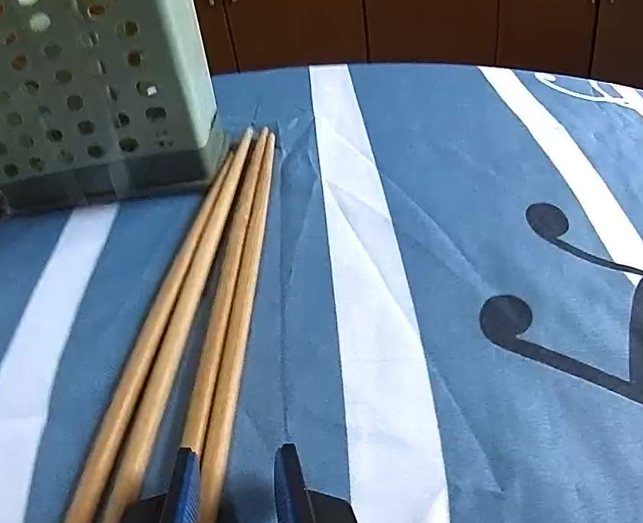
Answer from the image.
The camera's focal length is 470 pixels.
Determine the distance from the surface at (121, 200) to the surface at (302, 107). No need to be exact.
The vector from the surface at (121, 200) to the surface at (302, 107) has a length of 12 cm.

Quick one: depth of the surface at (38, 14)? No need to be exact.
The surface at (38, 14) lies at roughly 15 cm from the camera.

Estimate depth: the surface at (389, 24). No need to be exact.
From where the picture was taken, the surface at (389, 24) is about 124 cm away.

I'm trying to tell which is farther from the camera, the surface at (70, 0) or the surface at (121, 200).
Comparing how far the surface at (70, 0) and the surface at (121, 200) are from the camera, the farther is the surface at (121, 200).

